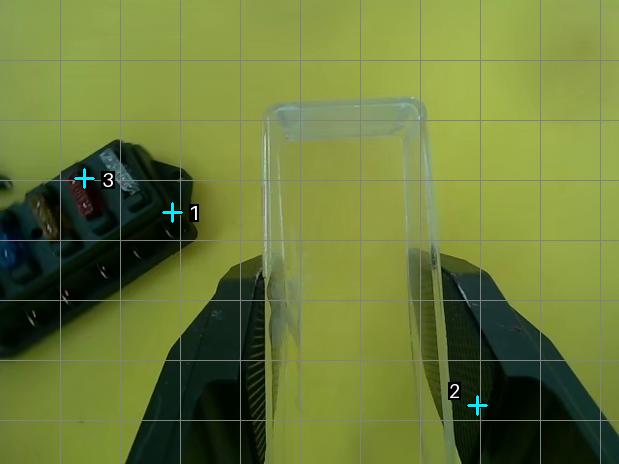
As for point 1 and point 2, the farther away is point 1.
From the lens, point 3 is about 0.139 meters away.
